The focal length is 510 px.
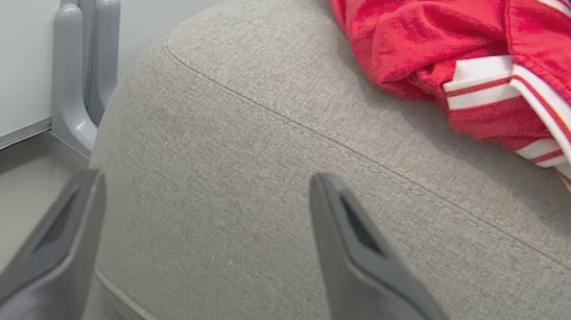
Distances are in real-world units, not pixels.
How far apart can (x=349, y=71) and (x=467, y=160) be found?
94mm

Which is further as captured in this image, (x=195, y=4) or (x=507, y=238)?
(x=195, y=4)

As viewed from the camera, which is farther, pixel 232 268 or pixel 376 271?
pixel 232 268

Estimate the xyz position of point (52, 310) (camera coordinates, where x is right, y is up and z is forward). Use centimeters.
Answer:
(-3.5, -2.3, 7.2)

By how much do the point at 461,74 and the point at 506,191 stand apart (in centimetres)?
7.0

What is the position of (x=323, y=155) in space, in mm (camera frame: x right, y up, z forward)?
(22, 3, 319)

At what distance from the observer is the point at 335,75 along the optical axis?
35.2 centimetres

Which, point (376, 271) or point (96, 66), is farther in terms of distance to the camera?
point (96, 66)

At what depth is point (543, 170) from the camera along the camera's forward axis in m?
0.317

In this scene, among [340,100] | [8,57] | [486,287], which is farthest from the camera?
[8,57]

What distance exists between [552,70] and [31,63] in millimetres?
528

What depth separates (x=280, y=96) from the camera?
337 mm

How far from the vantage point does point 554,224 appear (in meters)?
0.300

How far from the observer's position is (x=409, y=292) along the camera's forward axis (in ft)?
0.264

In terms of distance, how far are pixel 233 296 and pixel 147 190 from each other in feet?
0.319

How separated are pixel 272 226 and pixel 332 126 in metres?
0.072

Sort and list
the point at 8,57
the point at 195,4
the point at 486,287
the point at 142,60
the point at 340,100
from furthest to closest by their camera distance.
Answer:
1. the point at 195,4
2. the point at 8,57
3. the point at 142,60
4. the point at 340,100
5. the point at 486,287

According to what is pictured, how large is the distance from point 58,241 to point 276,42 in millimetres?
309

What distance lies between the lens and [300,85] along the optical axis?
1.123 feet

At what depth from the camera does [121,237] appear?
0.393 meters

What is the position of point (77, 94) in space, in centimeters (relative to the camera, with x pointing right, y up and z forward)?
(-27.5, 8.9, 64.7)

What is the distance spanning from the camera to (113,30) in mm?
663

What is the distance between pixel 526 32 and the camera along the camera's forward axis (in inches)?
12.17
